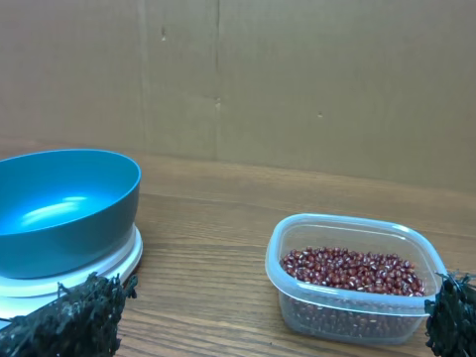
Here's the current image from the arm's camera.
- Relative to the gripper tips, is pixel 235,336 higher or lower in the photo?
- lower
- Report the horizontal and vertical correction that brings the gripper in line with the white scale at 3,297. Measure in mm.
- left 240mm, down 138mm
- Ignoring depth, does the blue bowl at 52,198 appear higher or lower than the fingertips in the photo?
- higher
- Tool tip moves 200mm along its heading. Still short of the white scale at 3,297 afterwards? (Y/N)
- N
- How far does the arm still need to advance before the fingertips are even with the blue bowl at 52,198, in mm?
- approx. 256mm
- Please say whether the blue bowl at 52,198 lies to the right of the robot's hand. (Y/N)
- N
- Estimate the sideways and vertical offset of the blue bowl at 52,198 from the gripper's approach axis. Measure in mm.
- left 271mm, down 108mm
